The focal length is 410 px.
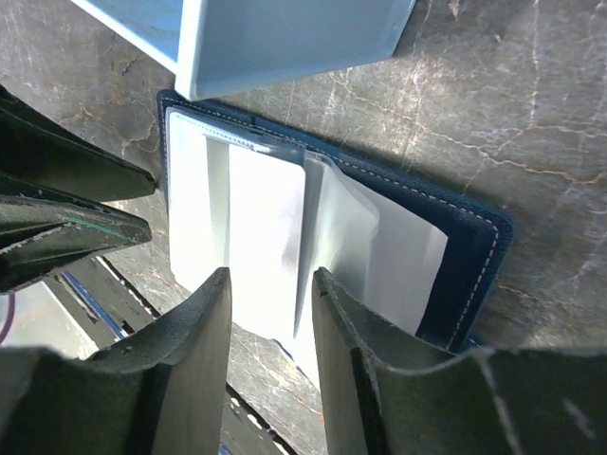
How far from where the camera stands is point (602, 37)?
9.6 cm

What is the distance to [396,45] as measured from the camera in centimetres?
12.2

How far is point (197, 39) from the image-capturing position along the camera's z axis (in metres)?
0.07

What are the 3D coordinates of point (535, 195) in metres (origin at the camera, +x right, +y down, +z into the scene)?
(0.062, -0.009, 0.114)

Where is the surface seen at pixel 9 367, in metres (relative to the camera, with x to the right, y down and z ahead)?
(-0.024, 0.012, 0.032)

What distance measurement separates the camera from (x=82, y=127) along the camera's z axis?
25.7 cm

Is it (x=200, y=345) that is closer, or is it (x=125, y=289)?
(x=200, y=345)

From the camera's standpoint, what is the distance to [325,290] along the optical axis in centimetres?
11.7

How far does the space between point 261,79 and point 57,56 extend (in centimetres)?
23.3

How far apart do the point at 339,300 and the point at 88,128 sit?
0.726ft

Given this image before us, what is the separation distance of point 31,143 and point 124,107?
0.05 metres

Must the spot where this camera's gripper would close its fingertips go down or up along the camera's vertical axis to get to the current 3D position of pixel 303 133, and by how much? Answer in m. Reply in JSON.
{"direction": "up", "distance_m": 0.052}

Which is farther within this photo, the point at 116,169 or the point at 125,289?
the point at 125,289

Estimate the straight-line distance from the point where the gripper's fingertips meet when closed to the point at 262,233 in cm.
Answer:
2.2

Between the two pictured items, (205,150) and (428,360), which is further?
(205,150)

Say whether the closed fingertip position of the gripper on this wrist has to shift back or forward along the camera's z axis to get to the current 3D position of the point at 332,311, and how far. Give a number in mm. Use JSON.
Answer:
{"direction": "back", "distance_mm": 47}

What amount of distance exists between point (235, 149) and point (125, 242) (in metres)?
0.08

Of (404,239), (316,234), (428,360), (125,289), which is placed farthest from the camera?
(125,289)

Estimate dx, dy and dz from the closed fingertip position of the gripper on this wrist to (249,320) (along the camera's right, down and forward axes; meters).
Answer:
(-0.013, 0.026, 0.041)

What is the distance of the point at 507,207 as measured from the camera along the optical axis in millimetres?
120

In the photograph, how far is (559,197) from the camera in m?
0.11

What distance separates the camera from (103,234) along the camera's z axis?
0.621ft

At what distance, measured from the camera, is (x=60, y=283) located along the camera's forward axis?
1.231 ft

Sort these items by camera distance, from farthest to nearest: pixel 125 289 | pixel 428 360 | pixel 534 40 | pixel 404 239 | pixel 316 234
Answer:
pixel 125 289 > pixel 316 234 > pixel 404 239 > pixel 534 40 > pixel 428 360

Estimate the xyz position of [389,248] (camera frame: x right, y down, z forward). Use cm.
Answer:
(2.8, 0.7, 13.7)

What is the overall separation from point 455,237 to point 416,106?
42 millimetres

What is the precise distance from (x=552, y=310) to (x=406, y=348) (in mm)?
68
